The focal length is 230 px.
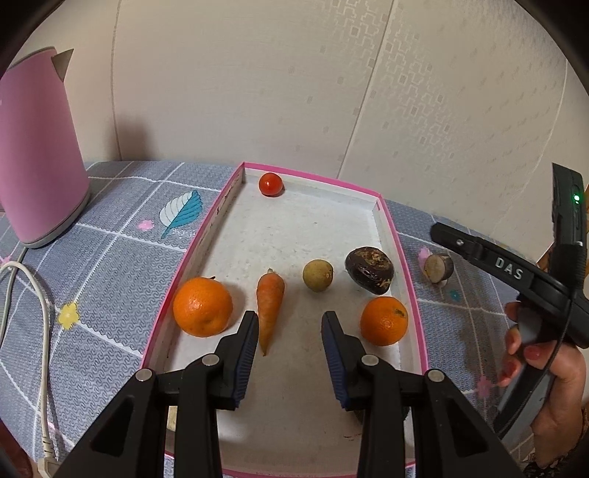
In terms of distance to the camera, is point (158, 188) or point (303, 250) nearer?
point (303, 250)

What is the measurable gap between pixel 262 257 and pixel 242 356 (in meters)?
0.130

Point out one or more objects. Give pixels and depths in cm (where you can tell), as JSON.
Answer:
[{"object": "dark brown fruit", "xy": [370, 265], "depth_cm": 19.0}, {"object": "small yellow-brown fruit", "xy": [317, 275], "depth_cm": 17.7}, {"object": "carrot", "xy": [271, 300], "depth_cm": 16.0}, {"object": "pink kettle", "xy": [37, 154]}, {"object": "pink-rimmed tray", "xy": [201, 245], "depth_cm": 18.2}, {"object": "tomato", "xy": [271, 184], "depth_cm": 25.6}]

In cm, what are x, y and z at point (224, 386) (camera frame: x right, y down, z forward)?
(-2.3, 4.5, 6.7)

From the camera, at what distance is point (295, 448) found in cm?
10.7

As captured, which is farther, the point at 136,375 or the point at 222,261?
the point at 222,261

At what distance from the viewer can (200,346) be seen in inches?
5.61

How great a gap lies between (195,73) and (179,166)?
0.142 meters

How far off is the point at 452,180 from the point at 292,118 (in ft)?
0.901

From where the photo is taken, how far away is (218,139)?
0.945ft

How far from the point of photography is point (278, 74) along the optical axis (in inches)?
8.50

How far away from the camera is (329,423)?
4.80 inches

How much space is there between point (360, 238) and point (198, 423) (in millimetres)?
238

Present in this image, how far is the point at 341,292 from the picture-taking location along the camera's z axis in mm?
196

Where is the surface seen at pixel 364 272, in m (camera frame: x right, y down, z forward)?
(0.064, 0.014, 0.189)

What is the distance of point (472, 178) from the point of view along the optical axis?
279mm

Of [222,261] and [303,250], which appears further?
[303,250]

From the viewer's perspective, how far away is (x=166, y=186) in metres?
0.253
